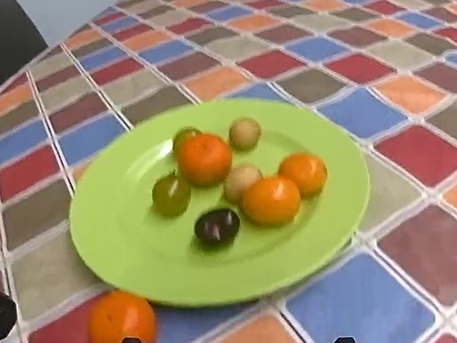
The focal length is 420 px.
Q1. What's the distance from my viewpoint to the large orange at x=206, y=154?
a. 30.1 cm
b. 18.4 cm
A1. a.

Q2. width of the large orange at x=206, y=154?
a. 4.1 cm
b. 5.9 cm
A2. a.

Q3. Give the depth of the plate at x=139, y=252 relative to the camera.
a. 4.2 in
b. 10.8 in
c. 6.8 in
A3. b.

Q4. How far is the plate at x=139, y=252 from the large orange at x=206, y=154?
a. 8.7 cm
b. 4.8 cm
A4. a.

